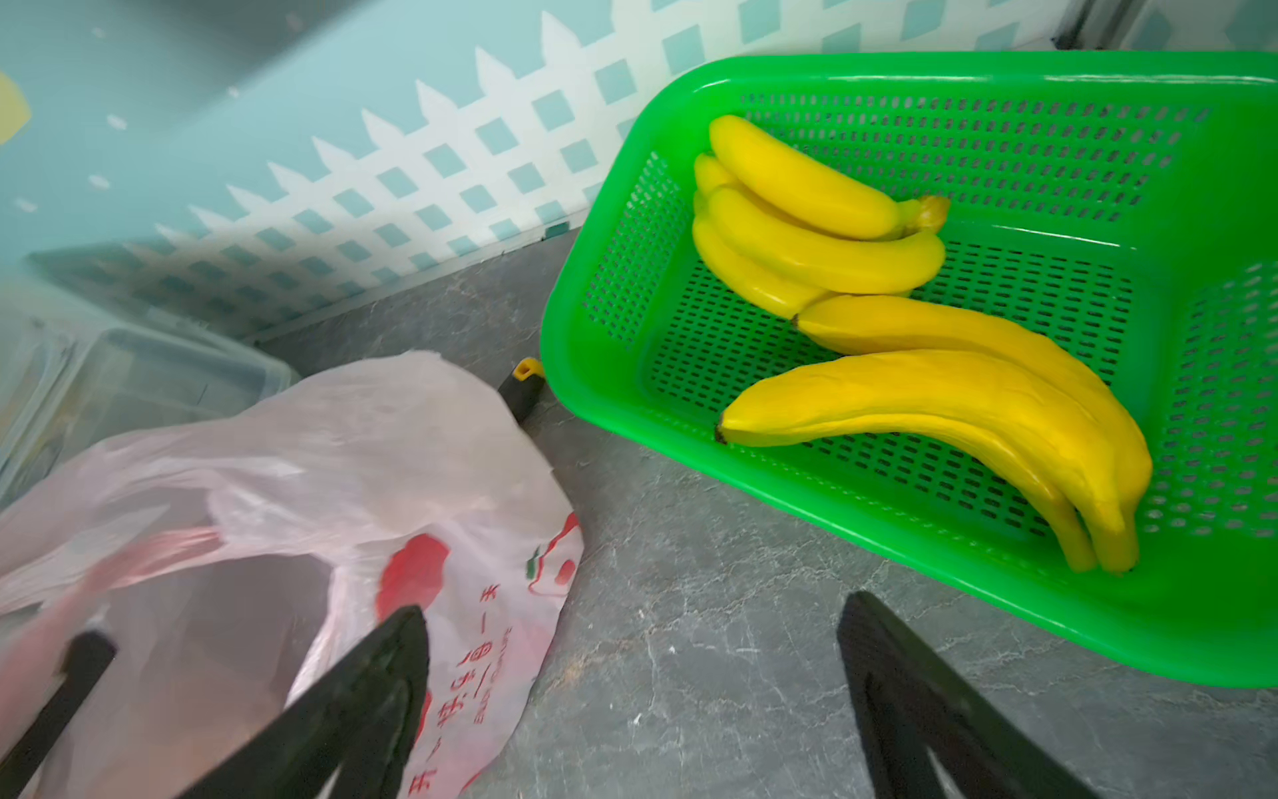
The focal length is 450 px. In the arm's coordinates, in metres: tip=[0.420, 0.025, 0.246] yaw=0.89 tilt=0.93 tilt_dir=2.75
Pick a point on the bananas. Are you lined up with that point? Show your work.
Bananas: at (900, 395)
Where the gripper would land if it went straight down: (757, 616)
Offset right in the picture: about 0.092 m
Offset up in the picture: about 0.100 m
Picture right, in the arm's axes = (cos(yaw), sin(yaw)) = (cos(0.89), sin(0.89)) = (0.629, 0.777)
Picture up, in the arm's axes = (-sin(yaw), cos(yaw)) = (-0.777, 0.629)
Move = offset right * picture right + offset up * picture up = 0.092 * (0.629, 0.777) + 0.100 * (-0.777, 0.629) = (-0.020, 0.134) m
Target = tip + move = (0.420, 0.025) + (-0.020, 0.134) = (0.400, 0.159) m
Distance to move = sqrt((-0.020)^2 + 0.134^2) = 0.135 m
Lined up (within 0.02 m)? 0.135 >= 0.02, so no
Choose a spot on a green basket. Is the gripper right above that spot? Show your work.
Green basket: at (968, 74)
Where the gripper would land if it went straight down: (757, 616)
Offset right in the picture: about 0.160 m
Offset up in the picture: about 0.271 m
Picture right, in the arm's axes = (cos(yaw), sin(yaw)) = (cos(0.89), sin(0.89)) = (0.629, 0.777)
Picture up, in the arm's axes = (-sin(yaw), cos(yaw)) = (-0.777, 0.629)
Move = offset right * picture right + offset up * picture up = 0.160 * (0.629, 0.777) + 0.271 * (-0.777, 0.629) = (-0.110, 0.295) m
Target = tip + move = (0.420, 0.025) + (-0.110, 0.295) = (0.310, 0.320) m
Distance to move = sqrt((-0.110)^2 + 0.295^2) = 0.315 m
Lined up (within 0.02 m)? 0.315 >= 0.02, so no
